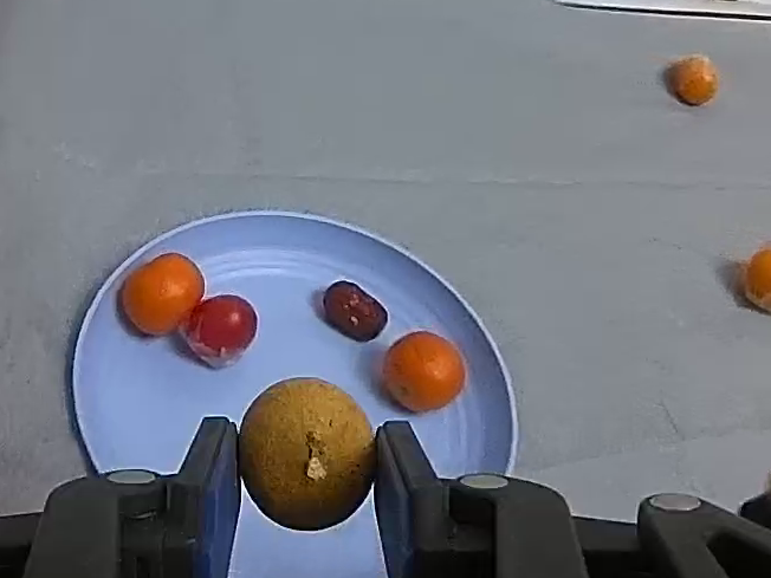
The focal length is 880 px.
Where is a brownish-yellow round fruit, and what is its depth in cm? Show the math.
Position in the image: (309, 468)
Opposite edges: (305, 531), (309, 378)
Size in pixels = sqrt((309 - 305)^2 + (531 - 378)^2) = 153 px
True size ≈ 2.4 cm
Depth = focal length * true size / size in pixels = 880 * 2.4 / 153 = 13.8 cm
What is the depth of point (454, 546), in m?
0.097
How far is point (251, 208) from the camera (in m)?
0.472
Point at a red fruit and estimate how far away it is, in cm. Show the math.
Position in the image: (220, 326)
Opposite edges: (204, 360), (237, 295)
Size in pixels = sqrt((237 - 204)^2 + (360 - 295)^2) = 73 px
True size ≈ 3.2 cm
Depth = focal length * true size / size in pixels = 880 * 3.2 / 73 = 38.6 cm
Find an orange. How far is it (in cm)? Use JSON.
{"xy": [161, 293], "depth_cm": 38.0}
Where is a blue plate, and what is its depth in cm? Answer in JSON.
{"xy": [149, 445], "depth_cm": 35.8}
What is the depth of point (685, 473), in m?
0.411
